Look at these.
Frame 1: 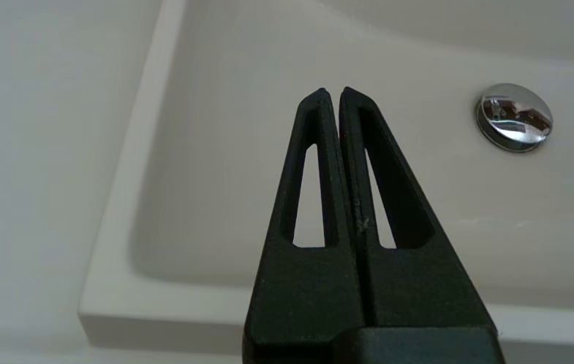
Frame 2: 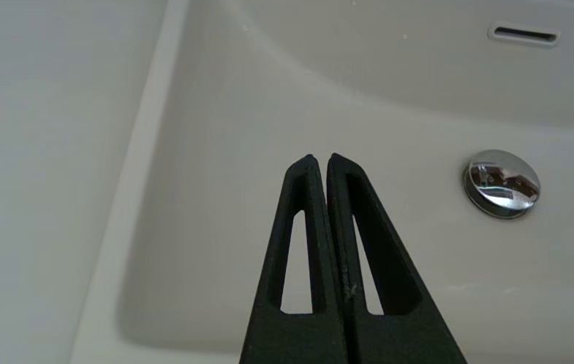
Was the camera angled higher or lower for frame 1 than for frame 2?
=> Lower.
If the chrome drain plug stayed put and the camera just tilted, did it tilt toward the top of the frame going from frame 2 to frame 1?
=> No.
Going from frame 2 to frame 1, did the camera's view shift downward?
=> Yes.
